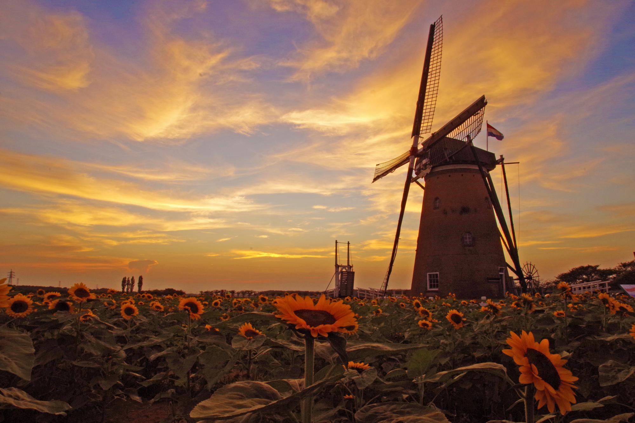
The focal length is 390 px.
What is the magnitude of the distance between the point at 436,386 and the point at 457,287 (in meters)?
18.9

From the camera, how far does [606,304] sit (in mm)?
4684

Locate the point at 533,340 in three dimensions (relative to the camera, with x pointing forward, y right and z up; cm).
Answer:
(187, 103, -62)

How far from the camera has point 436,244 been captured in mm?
22703

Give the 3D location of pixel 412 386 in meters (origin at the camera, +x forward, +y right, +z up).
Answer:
(3.29, 0.81, -1.48)

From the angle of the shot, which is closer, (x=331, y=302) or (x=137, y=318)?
(x=331, y=302)

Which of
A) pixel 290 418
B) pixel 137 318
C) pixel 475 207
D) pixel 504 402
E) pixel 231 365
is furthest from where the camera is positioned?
pixel 475 207

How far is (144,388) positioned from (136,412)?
94 cm

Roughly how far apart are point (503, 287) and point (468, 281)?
2.13 metres

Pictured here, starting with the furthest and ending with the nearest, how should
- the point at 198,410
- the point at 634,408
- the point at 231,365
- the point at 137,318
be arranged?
the point at 137,318 > the point at 634,408 > the point at 231,365 > the point at 198,410

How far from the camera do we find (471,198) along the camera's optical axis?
2234 cm

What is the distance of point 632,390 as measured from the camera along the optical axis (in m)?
4.09

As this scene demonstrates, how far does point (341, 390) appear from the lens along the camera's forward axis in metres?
3.48

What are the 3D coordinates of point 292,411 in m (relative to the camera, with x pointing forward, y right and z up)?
(1.70, -0.11, -0.87)

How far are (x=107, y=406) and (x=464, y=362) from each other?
3.75 m

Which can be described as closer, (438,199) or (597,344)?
(597,344)

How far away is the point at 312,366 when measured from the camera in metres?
1.41

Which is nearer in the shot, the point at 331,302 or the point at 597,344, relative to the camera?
the point at 331,302

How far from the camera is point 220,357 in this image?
8.19 ft

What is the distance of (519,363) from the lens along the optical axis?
5.68ft

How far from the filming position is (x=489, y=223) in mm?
22297

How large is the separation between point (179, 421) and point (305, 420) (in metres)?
2.47

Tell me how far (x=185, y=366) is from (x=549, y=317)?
170 inches
